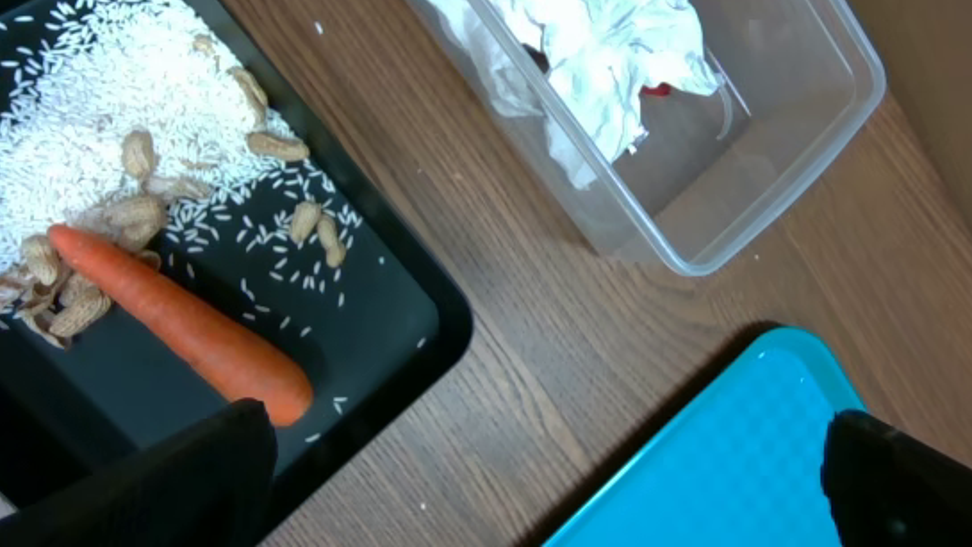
- A person stands in front of the camera, facing it. Which of their hands, right or left, is nearer to the carrot?
= right
- Suppose a robot drags the carrot a little to the right. Relative to the image, is that toward the centre or away from the centre?
= toward the centre
